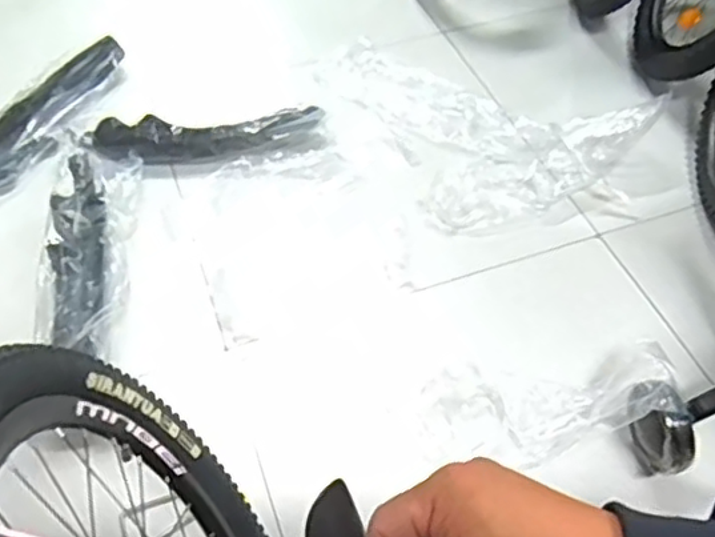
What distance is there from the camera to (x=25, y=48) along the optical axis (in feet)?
4.690

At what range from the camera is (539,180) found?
3.864 feet

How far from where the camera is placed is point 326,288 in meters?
1.066

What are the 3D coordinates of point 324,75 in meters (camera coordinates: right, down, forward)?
(-0.061, -0.351, 1.352)

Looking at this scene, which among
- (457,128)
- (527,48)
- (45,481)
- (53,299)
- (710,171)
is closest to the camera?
(45,481)

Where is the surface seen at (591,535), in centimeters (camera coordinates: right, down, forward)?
(10.2, 11.6, 32.1)

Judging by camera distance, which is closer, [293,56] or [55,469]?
[55,469]

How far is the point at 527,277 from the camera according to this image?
3.531 feet

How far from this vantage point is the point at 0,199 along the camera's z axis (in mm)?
1178

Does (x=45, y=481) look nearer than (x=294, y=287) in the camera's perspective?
Yes

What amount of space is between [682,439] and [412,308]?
0.378 meters

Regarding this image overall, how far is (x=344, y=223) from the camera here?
3.728ft

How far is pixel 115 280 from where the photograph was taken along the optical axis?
3.415 ft

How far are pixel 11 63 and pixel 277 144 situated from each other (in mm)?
568

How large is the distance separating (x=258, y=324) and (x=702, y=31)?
87.5 cm

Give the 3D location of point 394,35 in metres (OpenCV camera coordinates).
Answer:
(0.072, -0.447, 1.422)

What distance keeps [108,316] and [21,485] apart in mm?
473

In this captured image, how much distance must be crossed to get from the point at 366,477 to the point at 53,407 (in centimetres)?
43.3

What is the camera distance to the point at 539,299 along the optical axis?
1.052m

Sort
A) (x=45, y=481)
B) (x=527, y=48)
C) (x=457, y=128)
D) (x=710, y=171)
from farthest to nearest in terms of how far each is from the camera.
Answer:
(x=527, y=48) → (x=457, y=128) → (x=710, y=171) → (x=45, y=481)

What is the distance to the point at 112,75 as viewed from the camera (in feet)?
4.498

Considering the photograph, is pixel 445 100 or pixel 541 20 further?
pixel 541 20

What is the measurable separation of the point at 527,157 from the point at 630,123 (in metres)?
0.165
